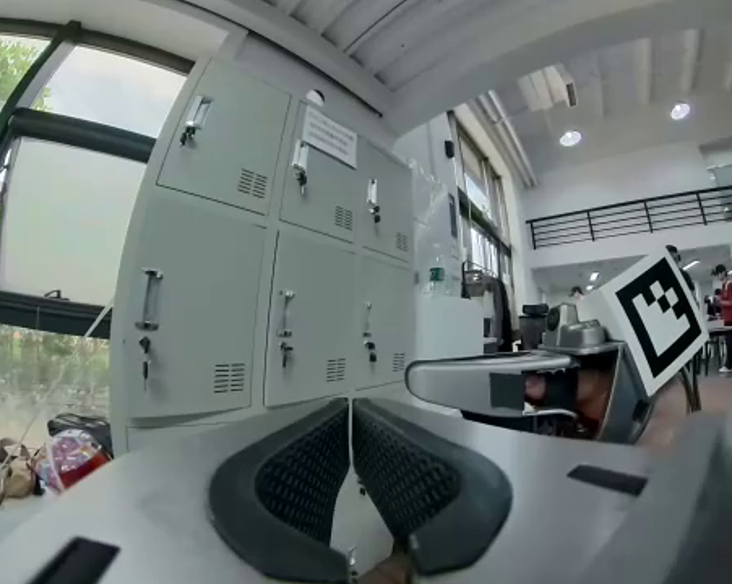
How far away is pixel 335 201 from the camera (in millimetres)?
699

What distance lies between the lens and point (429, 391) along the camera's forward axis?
15.2 centimetres

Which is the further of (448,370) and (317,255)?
(317,255)

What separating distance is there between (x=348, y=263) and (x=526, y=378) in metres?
0.626

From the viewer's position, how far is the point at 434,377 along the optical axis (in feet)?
0.498

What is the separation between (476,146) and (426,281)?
5128 millimetres

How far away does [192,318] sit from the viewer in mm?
404

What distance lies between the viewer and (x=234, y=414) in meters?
0.459

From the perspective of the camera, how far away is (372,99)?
4.931 feet

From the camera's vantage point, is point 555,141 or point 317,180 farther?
point 555,141

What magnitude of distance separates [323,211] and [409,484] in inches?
26.68

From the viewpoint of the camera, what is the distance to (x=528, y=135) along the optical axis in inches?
174.13

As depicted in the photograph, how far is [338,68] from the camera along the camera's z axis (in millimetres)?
1225

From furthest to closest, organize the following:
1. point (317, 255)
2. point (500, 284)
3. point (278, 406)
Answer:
point (500, 284)
point (317, 255)
point (278, 406)

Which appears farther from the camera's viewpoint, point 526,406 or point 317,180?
point 317,180

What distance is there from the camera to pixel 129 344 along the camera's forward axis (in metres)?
0.310

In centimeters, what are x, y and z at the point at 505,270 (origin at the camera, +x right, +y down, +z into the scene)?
(295.7, -44.0, 488.0)

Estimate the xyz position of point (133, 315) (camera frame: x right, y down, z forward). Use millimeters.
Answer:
(-398, 46, 320)

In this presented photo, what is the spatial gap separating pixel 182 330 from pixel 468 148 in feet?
17.696

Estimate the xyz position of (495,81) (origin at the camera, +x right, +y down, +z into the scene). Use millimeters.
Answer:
(852, -1307, 1167)

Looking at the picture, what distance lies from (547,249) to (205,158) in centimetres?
686.9

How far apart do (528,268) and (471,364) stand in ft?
21.269

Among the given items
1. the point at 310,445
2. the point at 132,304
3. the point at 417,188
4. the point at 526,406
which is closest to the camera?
the point at 310,445
